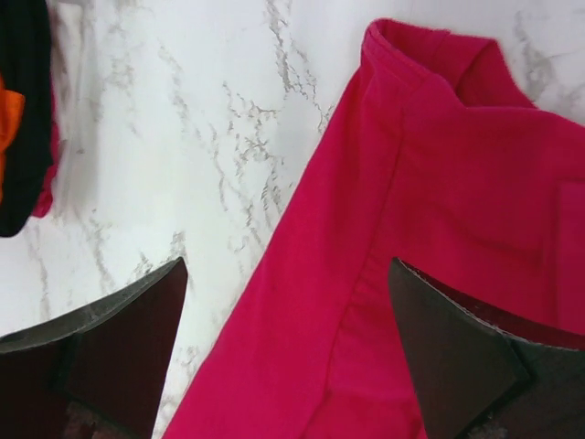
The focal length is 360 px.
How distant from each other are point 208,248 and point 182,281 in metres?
0.133

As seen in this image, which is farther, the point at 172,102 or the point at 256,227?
the point at 172,102

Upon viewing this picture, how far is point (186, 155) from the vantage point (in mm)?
286

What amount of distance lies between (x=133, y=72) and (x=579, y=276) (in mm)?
346

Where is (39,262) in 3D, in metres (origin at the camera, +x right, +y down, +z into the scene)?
(-0.269, 0.045, 0.379)

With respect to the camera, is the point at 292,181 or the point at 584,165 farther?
the point at 292,181

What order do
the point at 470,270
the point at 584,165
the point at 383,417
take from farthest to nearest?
the point at 383,417
the point at 470,270
the point at 584,165

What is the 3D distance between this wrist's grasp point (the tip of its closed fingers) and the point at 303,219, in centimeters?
8.4

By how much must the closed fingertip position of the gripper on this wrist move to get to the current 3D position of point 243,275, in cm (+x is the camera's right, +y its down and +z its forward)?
(-3.3, 2.0, 11.5)

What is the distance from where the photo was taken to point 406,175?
0.203 m

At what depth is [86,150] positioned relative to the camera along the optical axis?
1.119ft

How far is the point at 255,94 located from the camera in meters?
0.256

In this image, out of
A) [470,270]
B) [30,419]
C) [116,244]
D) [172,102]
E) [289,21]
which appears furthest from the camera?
[116,244]

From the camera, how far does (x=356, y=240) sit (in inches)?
8.50

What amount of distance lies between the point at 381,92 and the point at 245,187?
0.114m

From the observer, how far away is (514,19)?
0.186 metres

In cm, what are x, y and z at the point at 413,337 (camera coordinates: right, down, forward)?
(4.1, 3.9, 12.0)

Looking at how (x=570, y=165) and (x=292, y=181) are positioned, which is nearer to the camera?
(x=570, y=165)

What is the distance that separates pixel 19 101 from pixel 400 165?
305 millimetres

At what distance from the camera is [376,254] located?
21.2cm

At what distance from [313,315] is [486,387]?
0.512ft

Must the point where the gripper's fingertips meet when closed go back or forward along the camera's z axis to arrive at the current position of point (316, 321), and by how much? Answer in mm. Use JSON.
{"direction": "forward", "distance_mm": 78}

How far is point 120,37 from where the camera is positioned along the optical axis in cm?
31.8

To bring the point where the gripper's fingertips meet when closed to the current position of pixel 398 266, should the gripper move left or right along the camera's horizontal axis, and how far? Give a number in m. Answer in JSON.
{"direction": "right", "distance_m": 0.043}

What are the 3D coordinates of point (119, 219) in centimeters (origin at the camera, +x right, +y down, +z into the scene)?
(-15.5, 0.0, 32.2)

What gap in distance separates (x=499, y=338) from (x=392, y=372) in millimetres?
151

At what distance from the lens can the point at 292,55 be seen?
0.796 ft
